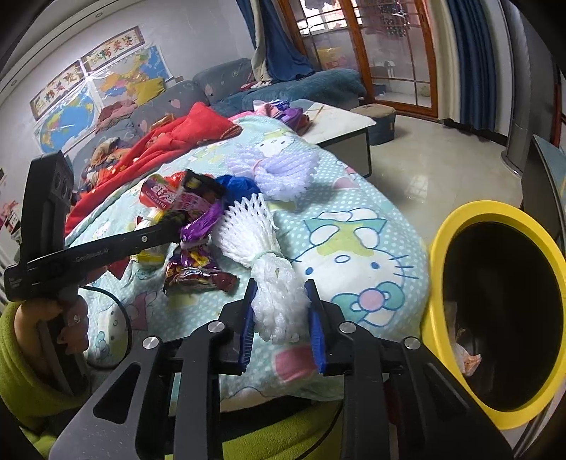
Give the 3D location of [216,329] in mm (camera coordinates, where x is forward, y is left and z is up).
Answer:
(75, 25, -37)

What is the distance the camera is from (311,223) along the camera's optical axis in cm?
19.0

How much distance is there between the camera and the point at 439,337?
119 mm

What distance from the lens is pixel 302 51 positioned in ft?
6.392

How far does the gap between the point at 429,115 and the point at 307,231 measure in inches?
85.81

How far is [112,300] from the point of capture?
0.202 meters

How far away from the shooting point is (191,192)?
0.184m

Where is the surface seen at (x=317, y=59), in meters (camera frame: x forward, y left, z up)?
(1.989, -0.438, 2.100)

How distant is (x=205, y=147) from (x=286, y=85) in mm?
1502

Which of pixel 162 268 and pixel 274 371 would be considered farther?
pixel 162 268

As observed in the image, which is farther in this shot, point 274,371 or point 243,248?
point 243,248

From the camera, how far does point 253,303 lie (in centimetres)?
10.2

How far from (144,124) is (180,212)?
8.598ft

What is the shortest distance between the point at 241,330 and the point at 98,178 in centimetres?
219.8

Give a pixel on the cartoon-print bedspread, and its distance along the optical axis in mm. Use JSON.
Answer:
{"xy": [354, 226], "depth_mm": 180}

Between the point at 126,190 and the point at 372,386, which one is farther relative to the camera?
the point at 126,190

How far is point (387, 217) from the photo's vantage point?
182 millimetres

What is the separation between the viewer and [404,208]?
0.915 meters
